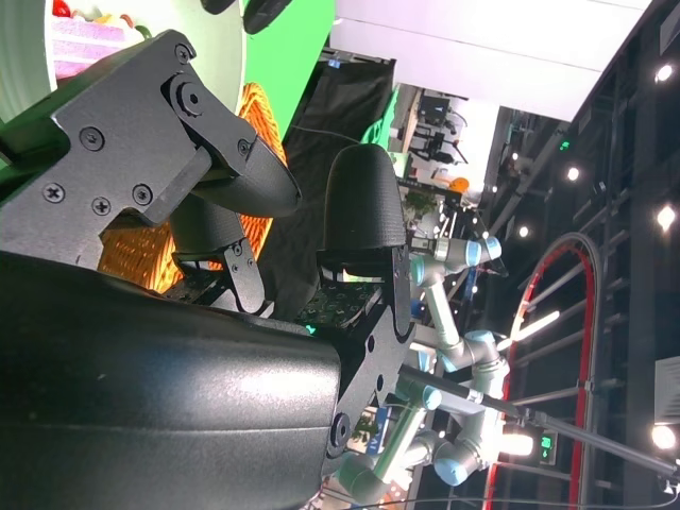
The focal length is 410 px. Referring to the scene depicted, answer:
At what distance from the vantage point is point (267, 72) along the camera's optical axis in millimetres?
703

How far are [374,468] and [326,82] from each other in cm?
134.8

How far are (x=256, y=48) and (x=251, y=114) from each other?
0.745 feet

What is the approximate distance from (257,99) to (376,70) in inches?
45.15

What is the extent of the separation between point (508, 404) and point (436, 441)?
2.771 feet

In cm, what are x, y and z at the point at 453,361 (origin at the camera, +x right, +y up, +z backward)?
(44.2, -44.3, -169.1)

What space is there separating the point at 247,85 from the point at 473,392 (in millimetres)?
829

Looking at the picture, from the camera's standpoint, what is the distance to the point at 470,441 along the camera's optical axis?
1.652 meters

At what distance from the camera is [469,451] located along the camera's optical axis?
5.337 ft

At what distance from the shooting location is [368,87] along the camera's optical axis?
1470mm

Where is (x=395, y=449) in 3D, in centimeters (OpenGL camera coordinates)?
(17.5, -68.4, -143.1)

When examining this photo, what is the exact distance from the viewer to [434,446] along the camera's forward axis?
166.5 cm

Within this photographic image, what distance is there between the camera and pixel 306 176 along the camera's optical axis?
4.362ft

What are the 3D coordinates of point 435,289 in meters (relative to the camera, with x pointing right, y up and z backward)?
(0.328, -0.131, -1.514)

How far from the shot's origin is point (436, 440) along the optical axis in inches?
66.38

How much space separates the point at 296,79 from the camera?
2.885 ft

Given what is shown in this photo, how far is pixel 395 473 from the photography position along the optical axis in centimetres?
139.2

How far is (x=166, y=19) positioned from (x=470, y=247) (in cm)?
122.1
